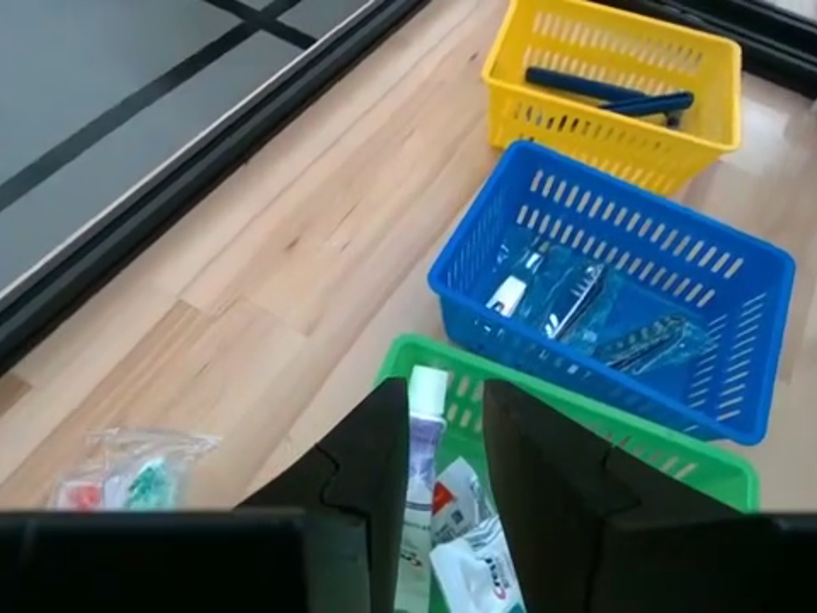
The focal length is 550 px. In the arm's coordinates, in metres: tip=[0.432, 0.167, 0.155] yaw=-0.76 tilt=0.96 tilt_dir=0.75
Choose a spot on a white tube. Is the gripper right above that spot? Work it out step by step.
White tube: at (428, 446)
Spot straight below the gripper: (393, 565)
Gap right in the image ≈ 0.010 m
Gap up in the image ≈ 0.036 m
Image right, in the arm's axes = (cos(yaw), sin(yaw)) = (cos(-0.76), sin(-0.76)) = (0.725, -0.689)
Image up, in the arm's axes = (-sin(yaw), cos(yaw)) = (0.689, 0.725)
Move = gap right × image right + gap up × image up = 0.010 × (0.725, -0.689) + 0.036 × (0.689, 0.725) = (0.032, 0.019) m
Target = tip + move = (0.432, 0.167) + (0.032, 0.019) = (0.464, 0.186) m
Distance to move = √(0.032² + 0.019²) = 0.037 m
Lined up (within 0.02 m)? 0.037 ≥ 0.02, so no
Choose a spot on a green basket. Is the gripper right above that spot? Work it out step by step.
Green basket: at (702, 469)
Spot straight below the gripper: (393, 565)
Gap right in the image ≈ 0.122 m
Gap up in the image ≈ 0.029 m
Image right, in the arm's axes = (cos(yaw), sin(yaw)) = (cos(-0.76), sin(-0.76)) = (0.725, -0.689)
Image up, in the arm's axes = (-sin(yaw), cos(yaw)) = (0.689, 0.725)
Move = gap right × image right + gap up × image up = 0.122 × (0.725, -0.689) + 0.029 × (0.689, 0.725) = (0.108, -0.063) m
Target = tip + move = (0.432, 0.167) + (0.108, -0.063) = (0.540, 0.104) m
Distance to move = √(0.108² + (-0.063)²) = 0.125 m
Lined up (within 0.02 m)? 0.125 ≥ 0.02, so no
